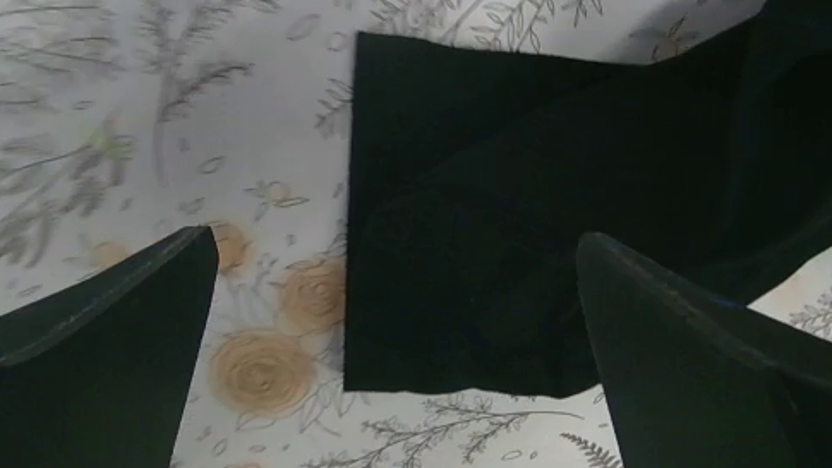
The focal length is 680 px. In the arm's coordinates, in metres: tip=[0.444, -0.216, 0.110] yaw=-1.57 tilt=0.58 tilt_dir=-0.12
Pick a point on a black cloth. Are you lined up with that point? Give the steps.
Black cloth: at (450, 187)
Spot straight below the gripper: (379, 147)
Error right in the picture: about 0.024 m
Error up in the picture: about -0.014 m
Picture right, in the arm's axes = (cos(yaw), sin(yaw)) = (cos(-1.57), sin(-1.57)) = (0.001, -1.000)
Picture up, in the arm's axes = (-sin(yaw), cos(yaw)) = (1.000, 0.001)
Move = error right * picture right + error up * picture up = 0.024 * (0.001, -1.000) + (-0.014) * (1.000, 0.001) = (-0.014, -0.024) m
Goal = tip + move = (0.444, -0.216) + (-0.014, -0.024) = (0.430, -0.240) m
Distance to move = sqrt((-0.014)^2 + (-0.024)^2) = 0.028 m
Lined up (within 0.02 m)? 0.028 >= 0.02, so no
